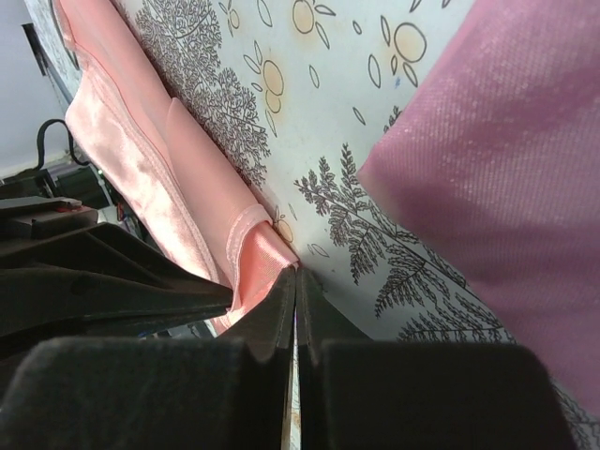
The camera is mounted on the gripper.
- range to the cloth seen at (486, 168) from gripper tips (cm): 10.4
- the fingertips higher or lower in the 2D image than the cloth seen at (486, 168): lower
